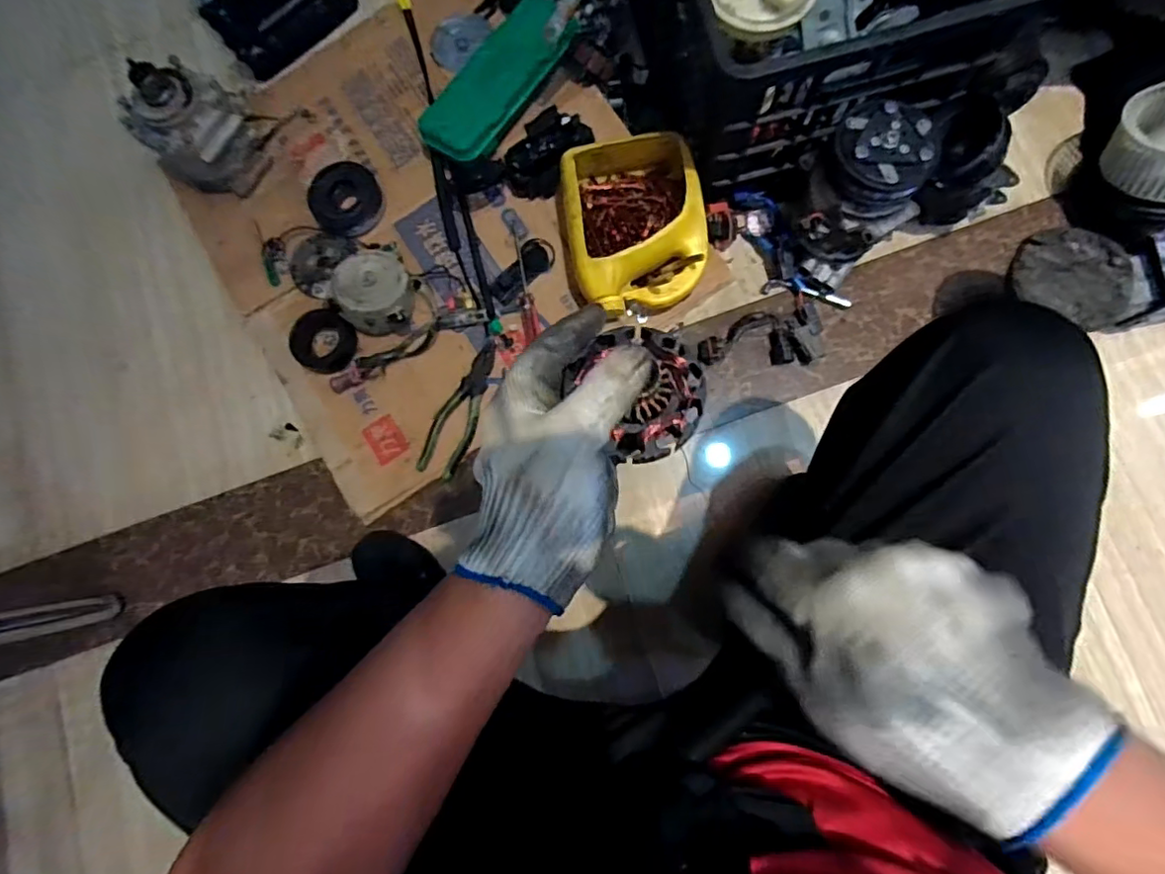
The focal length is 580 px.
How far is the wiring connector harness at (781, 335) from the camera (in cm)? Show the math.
Opposite edges: (695, 346), (822, 345)
Real size ≈ 17.3 cm
Apparent size = sqrt((822 - 695)^2 + (346 - 345)^2) = 127 px
Depth = focal length * real size / apparent size = 580 * 17.3 / 127 = 79.0 cm
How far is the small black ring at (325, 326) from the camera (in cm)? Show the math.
Opposite edges: (287, 341), (358, 341)
Real size ≈ 10.2 cm
Apparent size = 358 - 287 = 71 px
Depth = focal length * real size / apparent size = 580 * 10.2 / 71 = 83.3 cm
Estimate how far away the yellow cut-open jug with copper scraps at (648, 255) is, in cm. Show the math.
Opposite edges: (649, 133), (649, 312)
Real size ≈ 24.6 cm
Apparent size = 312 - 133 = 179 px
Depth = focal length * real size / apparent size = 580 * 24.6 / 179 = 79.7 cm
